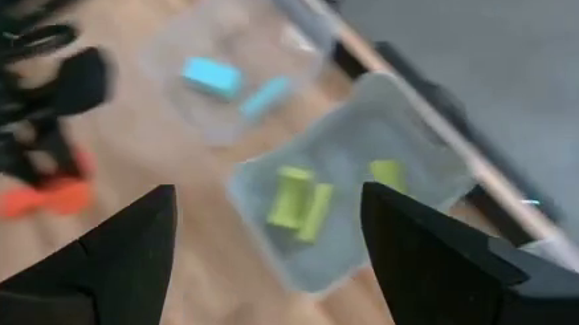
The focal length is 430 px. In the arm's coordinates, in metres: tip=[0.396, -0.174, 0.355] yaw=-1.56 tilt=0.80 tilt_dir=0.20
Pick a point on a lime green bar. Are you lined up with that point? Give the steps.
Lime green bar: pixel (386, 167)
Spot straight below the gripper: (311, 290)
Error right in the image ≈ 0.086 m
Error up in the image ≈ 0.117 m
Image right, in the arm's axes = (cos(yaw), sin(yaw)) = (cos(-1.56), sin(-1.56)) = (0.011, -1.000)
Image up, in the arm's axes = (-sin(yaw), cos(yaw)) = (1.000, 0.011)
Move = error right · image right + error up · image up = 0.086 · (0.011, -1.000) + 0.117 · (1.000, 0.011) = (0.118, -0.085) m
Target = tip + move = (0.396, -0.174) + (0.118, -0.085) = (0.514, -0.259) m
Length of the move = √(0.118² + (-0.085)²) = 0.145 m
Lined up (within 0.02 m)? 0.145 ≥ 0.02, so no
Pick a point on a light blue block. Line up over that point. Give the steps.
Light blue block: pixel (212, 74)
Spot straight below the gripper: (311, 290)
Error right in the image ≈ -0.096 m
Error up in the image ≈ 0.235 m
Image right, in the arm's axes = (cos(yaw), sin(yaw)) = (cos(-1.56), sin(-1.56)) = (0.011, -1.000)
Image up, in the arm's axes = (-sin(yaw), cos(yaw)) = (1.000, 0.011)
Move = error right · image right + error up · image up = -0.096 · (0.011, -1.000) + 0.235 · (1.000, 0.011) = (0.234, 0.099) m
Target = tip + move = (0.396, -0.174) + (0.234, 0.099) = (0.630, -0.075) m
Length of the move = √(0.234² + 0.099²) = 0.254 m
Lined up already (within 0.02 m)? 0.254 ≥ 0.02, so no
